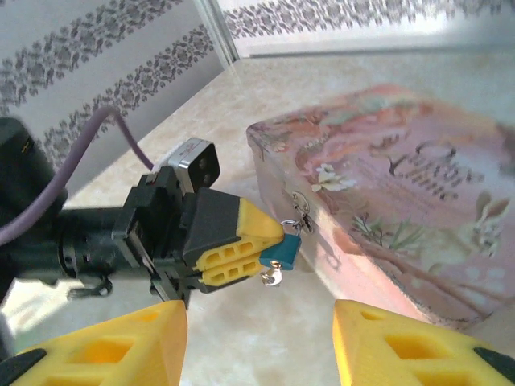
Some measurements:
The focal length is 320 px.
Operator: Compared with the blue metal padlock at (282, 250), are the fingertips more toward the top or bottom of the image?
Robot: bottom
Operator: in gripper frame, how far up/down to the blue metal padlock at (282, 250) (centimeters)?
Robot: down: 5.8 centimeters
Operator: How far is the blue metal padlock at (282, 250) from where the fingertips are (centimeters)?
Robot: ~12.9 centimeters
